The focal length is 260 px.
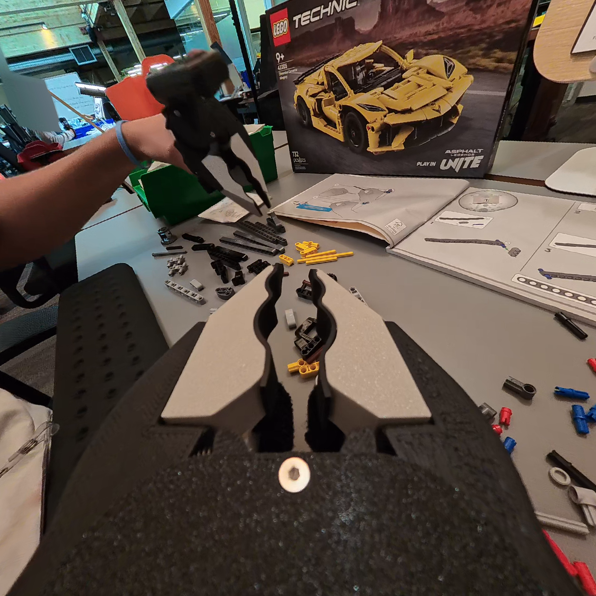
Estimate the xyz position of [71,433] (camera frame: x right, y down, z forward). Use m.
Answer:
(-0.171, 0.103, 0.195)

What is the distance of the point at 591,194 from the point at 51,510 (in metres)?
0.586

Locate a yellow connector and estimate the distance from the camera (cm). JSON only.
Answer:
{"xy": [304, 368], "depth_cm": 21.2}

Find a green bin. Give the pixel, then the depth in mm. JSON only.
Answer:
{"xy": [191, 194], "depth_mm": 505}

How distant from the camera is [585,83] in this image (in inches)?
93.24

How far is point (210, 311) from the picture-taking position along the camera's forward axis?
0.958 ft

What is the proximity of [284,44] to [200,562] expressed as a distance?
636 millimetres

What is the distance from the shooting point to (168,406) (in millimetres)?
66

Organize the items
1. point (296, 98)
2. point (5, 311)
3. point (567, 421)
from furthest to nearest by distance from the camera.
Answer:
point (5, 311)
point (296, 98)
point (567, 421)

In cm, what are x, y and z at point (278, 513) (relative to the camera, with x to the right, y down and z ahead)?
(-0.3, 3.7, 4.5)

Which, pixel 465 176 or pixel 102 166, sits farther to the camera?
pixel 465 176

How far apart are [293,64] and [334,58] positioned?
87 mm

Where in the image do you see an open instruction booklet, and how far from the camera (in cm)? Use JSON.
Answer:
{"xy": [374, 204], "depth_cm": 38.2}

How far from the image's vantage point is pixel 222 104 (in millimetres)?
326

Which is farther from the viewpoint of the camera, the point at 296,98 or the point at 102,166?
the point at 296,98

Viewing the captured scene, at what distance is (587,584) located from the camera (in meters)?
0.108

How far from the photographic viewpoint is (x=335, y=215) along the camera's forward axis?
0.373 m

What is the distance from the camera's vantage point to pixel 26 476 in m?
0.182

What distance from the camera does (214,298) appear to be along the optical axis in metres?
0.318

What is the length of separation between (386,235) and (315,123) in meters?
0.339
